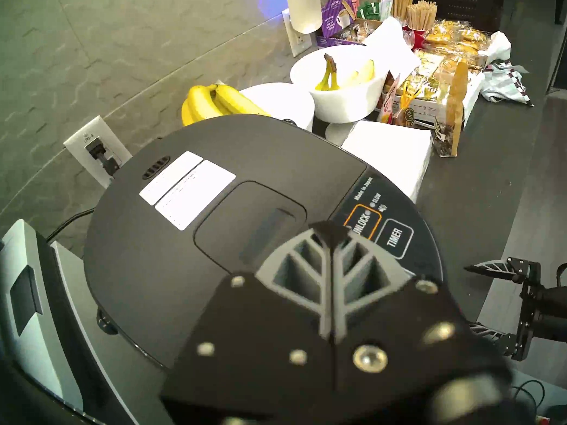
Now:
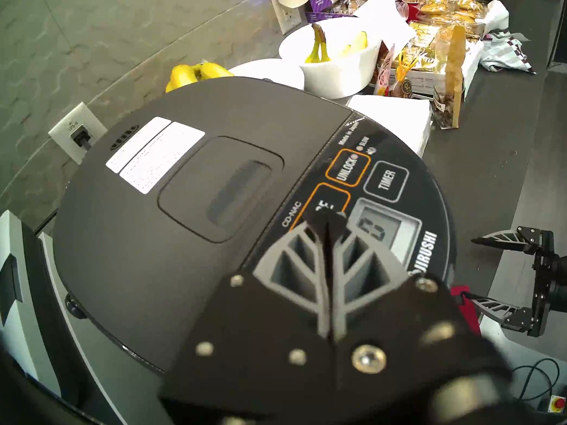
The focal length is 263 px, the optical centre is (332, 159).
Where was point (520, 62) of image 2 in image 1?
[519, 94]
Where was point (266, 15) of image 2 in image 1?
[279, 38]
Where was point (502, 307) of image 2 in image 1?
[489, 332]
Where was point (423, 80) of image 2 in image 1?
[425, 109]
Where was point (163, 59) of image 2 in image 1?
[180, 78]
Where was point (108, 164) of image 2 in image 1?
[142, 194]
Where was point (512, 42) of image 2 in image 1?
[512, 75]
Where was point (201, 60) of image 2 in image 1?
[216, 80]
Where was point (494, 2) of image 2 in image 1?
[497, 34]
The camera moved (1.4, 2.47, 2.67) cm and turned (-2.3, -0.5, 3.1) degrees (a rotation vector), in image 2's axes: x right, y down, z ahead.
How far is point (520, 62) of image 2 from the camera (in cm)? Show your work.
Same point in image 1: (519, 94)
Lens distortion: too large to triangulate
Depth by eye ~ 66.1 cm
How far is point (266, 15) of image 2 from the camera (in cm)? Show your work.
Same point in image 1: (279, 38)
Lens distortion: too large to triangulate
Depth by eye ~ 58.9 cm
